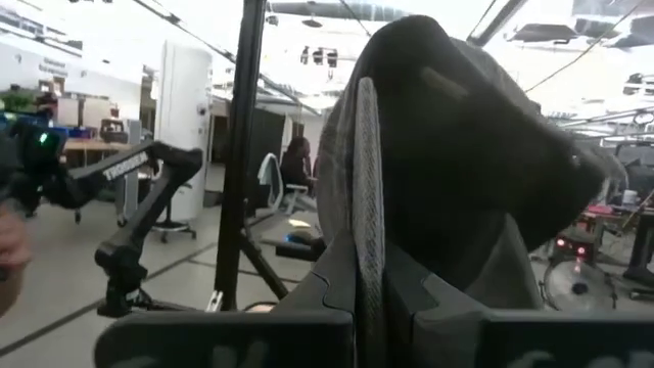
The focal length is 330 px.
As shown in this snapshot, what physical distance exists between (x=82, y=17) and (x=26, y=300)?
10.609ft

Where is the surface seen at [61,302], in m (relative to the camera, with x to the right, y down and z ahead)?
(-1.831, 0.801, 2.252)

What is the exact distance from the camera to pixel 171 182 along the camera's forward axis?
72.3cm

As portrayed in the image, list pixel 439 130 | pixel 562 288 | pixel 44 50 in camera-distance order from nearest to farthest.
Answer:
pixel 439 130
pixel 562 288
pixel 44 50

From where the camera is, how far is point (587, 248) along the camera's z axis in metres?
4.033

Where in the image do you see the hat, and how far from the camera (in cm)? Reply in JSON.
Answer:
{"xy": [461, 153], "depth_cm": 16.9}

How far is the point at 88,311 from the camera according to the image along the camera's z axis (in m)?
2.189

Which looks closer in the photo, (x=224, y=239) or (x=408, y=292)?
(x=408, y=292)

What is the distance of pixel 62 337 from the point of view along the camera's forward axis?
6.223ft

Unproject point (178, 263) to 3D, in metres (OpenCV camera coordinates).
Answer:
(-1.413, 0.733, 3.112)

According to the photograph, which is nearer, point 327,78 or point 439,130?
point 439,130

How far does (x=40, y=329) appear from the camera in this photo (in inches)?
76.43

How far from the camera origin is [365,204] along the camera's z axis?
96 mm

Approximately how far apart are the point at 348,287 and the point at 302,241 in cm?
114.0

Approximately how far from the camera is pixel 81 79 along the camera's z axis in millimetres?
3893

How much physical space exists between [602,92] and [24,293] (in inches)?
242.05

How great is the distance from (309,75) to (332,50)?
1.473 feet

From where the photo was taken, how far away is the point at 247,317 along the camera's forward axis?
0.036 m
